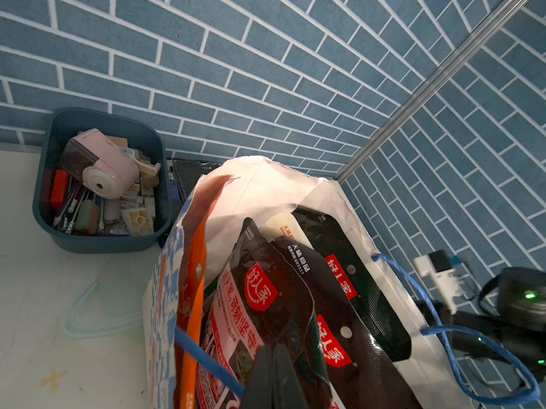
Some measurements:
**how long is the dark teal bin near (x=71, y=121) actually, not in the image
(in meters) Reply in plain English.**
End to end, the dark teal bin near (x=71, y=121) spans about 0.237 meters.

